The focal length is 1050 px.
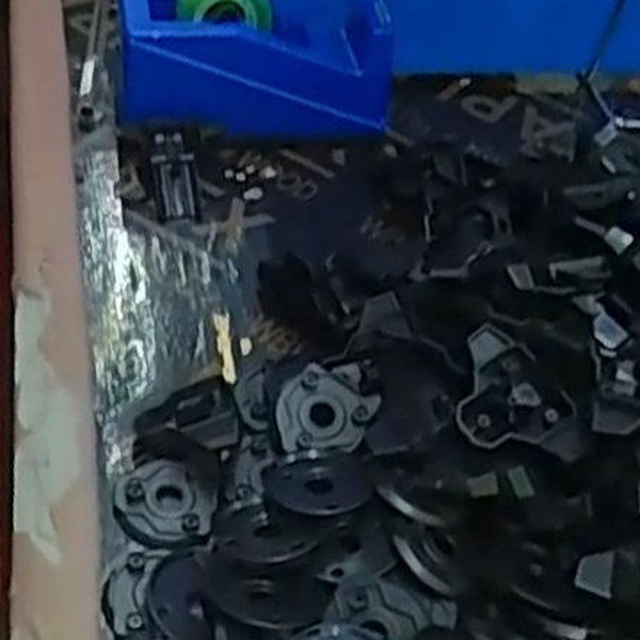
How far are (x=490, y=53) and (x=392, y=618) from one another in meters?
0.371

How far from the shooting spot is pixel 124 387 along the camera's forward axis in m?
0.462

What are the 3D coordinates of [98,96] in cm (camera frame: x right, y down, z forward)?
(-12.3, -12.4, 58.2)

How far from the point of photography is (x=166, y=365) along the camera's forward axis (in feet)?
1.537

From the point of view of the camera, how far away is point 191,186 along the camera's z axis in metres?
0.545

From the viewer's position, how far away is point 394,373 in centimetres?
44.0

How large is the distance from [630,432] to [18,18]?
46.1 cm

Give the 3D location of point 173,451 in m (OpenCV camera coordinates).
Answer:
(-0.060, 0.054, 0.426)

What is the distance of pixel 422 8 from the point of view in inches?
23.30

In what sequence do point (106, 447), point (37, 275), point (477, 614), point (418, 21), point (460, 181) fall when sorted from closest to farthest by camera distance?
point (477, 614), point (106, 447), point (37, 275), point (460, 181), point (418, 21)

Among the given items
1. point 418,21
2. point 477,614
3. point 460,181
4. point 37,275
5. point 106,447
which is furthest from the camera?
point 418,21

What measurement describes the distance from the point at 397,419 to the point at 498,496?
0.163ft

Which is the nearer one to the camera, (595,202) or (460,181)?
(595,202)

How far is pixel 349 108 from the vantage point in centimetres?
57.2

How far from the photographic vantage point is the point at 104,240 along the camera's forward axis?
520 mm

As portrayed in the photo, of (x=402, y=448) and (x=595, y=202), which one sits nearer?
(x=402, y=448)

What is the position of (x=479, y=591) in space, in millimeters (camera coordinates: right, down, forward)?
(60, 102, 394)

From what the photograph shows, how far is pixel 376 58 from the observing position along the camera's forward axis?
56.0 centimetres

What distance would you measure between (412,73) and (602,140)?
173 millimetres

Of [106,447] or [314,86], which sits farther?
[314,86]

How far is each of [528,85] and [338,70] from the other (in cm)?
15.4

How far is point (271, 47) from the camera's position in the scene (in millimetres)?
542

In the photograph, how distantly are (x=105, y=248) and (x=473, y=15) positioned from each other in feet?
0.815
